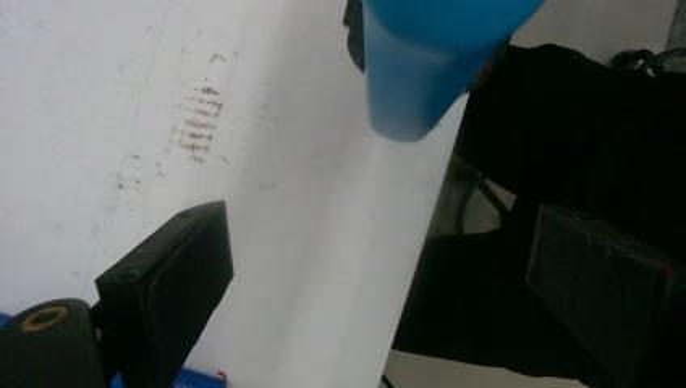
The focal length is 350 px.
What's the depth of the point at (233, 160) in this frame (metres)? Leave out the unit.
0.336
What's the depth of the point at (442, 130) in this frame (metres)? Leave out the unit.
0.339
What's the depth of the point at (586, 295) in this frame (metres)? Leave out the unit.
0.074
